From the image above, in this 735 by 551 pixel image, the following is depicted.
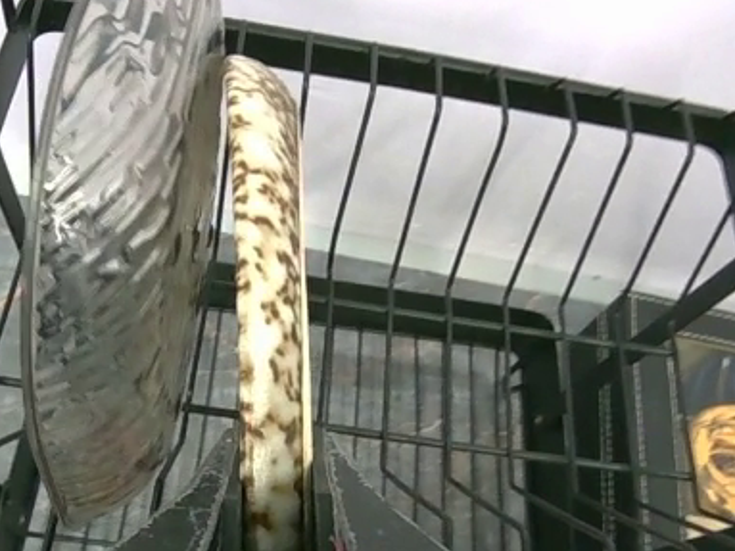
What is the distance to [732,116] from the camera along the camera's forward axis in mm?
294

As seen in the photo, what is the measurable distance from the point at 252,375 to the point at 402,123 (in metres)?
0.370

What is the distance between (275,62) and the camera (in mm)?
280

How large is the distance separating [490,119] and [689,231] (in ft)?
0.570

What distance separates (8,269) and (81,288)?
1.280 feet

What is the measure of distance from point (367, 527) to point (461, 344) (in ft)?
1.356

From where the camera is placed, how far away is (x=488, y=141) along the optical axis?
0.473 metres

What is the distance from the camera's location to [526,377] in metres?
0.476

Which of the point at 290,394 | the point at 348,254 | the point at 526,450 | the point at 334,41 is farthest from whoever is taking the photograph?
the point at 348,254

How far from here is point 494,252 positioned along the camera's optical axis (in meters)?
0.559

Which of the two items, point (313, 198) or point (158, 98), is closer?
point (158, 98)

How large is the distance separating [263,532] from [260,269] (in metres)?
0.040

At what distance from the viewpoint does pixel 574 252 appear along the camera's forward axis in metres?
0.559

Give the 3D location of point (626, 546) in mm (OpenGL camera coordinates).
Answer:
(131, -138, -384)

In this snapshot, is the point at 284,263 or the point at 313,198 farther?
the point at 313,198

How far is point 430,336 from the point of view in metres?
0.492

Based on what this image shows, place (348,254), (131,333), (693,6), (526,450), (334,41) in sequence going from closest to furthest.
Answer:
(131,333)
(334,41)
(693,6)
(526,450)
(348,254)

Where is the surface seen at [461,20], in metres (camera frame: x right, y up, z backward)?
(0.047, 0.131, -0.405)

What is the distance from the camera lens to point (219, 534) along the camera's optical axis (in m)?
0.095

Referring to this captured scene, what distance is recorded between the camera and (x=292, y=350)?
0.114 m

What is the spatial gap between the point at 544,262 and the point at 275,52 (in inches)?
13.37

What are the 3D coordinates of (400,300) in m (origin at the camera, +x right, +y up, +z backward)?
(0.018, -0.015, -0.440)

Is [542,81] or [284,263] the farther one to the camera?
[542,81]
